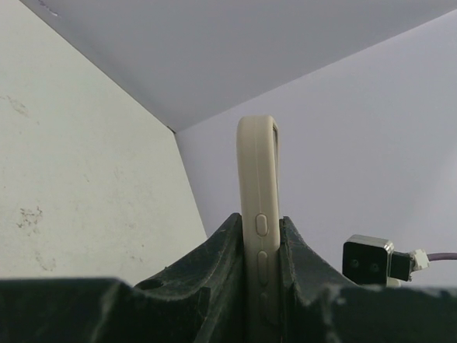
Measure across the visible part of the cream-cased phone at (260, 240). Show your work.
Real size ≈ 1.1 cm
Edge pixels: (243, 240), (279, 240)
Apparent size = 279 - 243 = 36 px
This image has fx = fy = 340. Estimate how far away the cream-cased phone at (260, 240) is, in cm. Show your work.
Distance = focal length * real size / apparent size = 340 * 1.1 / 36 = 10.4 cm
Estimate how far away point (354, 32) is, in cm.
86.3
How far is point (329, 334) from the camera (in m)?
0.03
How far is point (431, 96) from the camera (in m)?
0.90
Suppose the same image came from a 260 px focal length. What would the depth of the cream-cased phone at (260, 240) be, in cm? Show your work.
Distance = focal length * real size / apparent size = 260 * 1.1 / 36 = 7.9 cm
